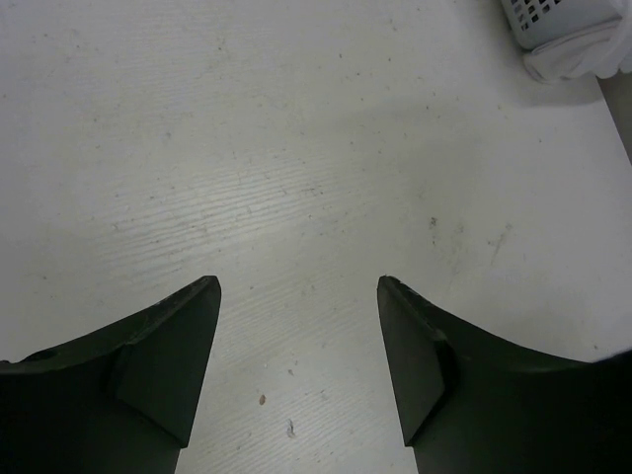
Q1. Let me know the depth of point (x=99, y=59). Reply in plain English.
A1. Looks like 23.3 centimeters.

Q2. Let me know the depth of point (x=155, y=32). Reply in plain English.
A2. Looks like 25.2 centimeters.

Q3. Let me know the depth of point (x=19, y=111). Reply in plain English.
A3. Looks like 21.0 centimeters.

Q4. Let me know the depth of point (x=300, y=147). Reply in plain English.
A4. Looks like 28.5 centimeters.

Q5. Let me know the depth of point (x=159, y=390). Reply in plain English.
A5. Looks like 9.5 centimeters.

